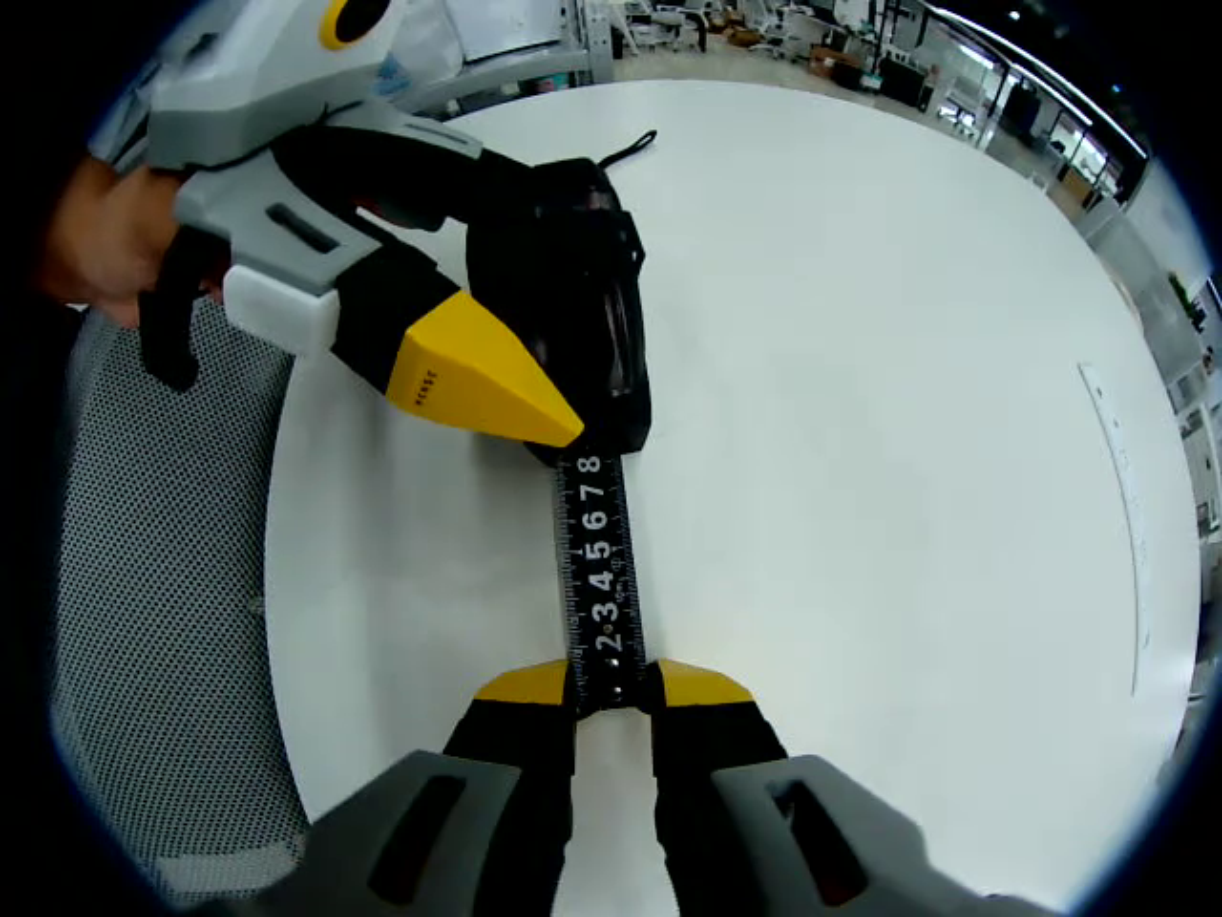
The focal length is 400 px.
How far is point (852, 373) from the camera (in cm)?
15.7
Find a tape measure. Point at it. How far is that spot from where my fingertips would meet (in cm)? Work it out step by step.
Where the fingertips would meet: pixel (630, 655), depth ≈ 12.5 cm
Tape measure: pixel (596, 564), depth ≈ 12.1 cm
Forward = object depth - fingertip depth = 12.1 - 12.5 = -0.4 cm
Right of the fingertips ≈ -1.1 cm
Down from the fingertips ≈ -3.3 cm
Distance = √(forward² + right² + down²) = √((-0.4)² + (-1.1)² + (-3.3)²) = 3.5 cm
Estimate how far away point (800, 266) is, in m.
0.18
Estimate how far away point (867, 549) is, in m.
0.13
